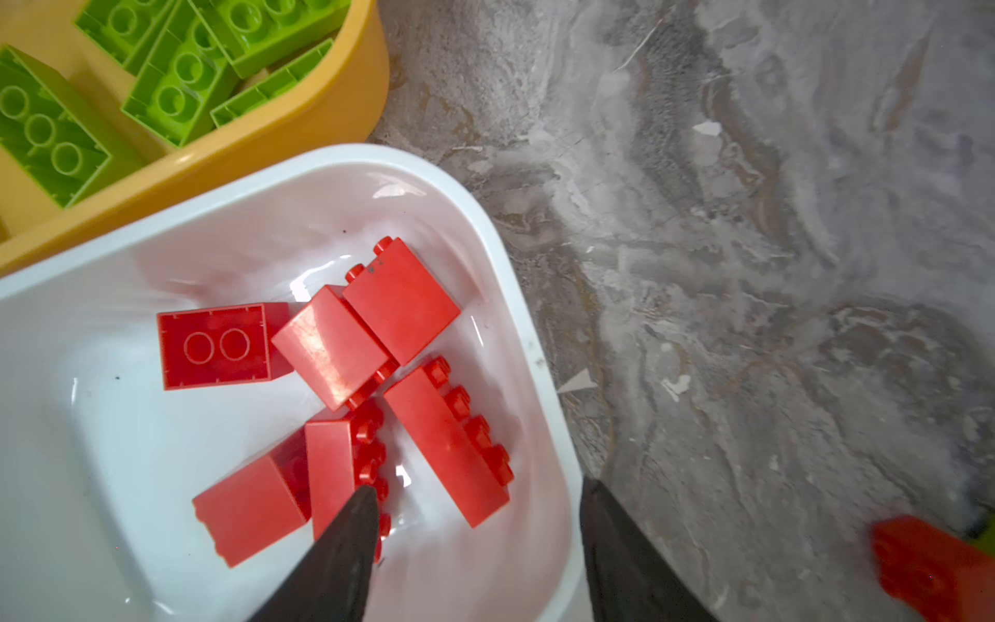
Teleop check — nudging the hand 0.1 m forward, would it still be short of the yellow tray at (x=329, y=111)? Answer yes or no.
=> No
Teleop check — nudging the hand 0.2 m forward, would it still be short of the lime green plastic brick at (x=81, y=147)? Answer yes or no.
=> No
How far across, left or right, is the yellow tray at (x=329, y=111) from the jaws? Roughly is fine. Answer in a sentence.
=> Taken left-right from the claw, the yellow tray at (x=329, y=111) is located 5 cm left.
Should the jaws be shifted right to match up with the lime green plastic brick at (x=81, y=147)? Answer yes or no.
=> No
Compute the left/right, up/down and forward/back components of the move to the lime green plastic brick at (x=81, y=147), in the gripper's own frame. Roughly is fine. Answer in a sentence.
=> The fingertips will meet the lime green plastic brick at (x=81, y=147) after a gripper-frame move of 17 cm left, 8 cm up and 11 cm forward.
